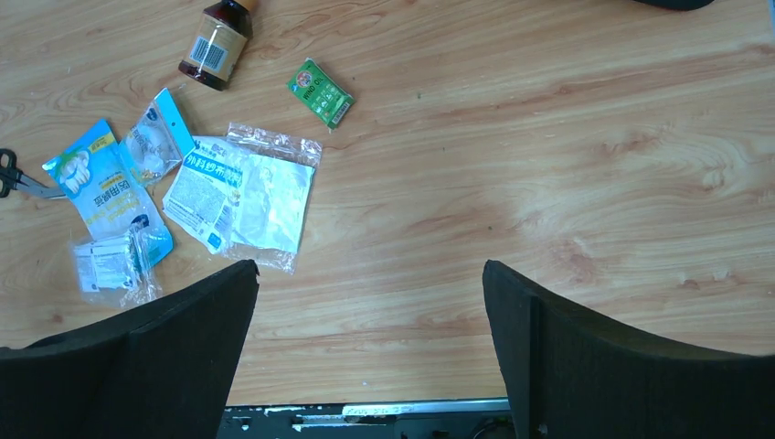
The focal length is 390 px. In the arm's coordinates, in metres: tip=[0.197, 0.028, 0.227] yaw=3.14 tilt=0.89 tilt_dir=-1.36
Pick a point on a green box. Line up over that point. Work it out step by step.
Green box: at (313, 87)
Going straight down, the gripper lands at: (438, 239)
Error right in the image ~ -0.111 m
Error up in the image ~ 0.140 m
Image right, in the arm's axes = (cos(yaw), sin(yaw)) = (cos(3.14), sin(3.14)) = (-1.000, 0.002)
Image up, in the arm's axes = (-sin(yaw), cos(yaw)) = (-0.002, -1.000)
Move = error right * image right + error up * image up = -0.111 * (-1.000, 0.002) + 0.140 * (-0.002, -1.000) = (0.111, -0.140) m
Goal = tip + move = (0.197, 0.028) + (0.111, -0.140) = (0.308, -0.112) m
Distance to move = sqrt(0.111**2 + (-0.140)**2) = 0.179 m
Lined up before the move (within 0.02 m)? 0.179 >= 0.02, so no
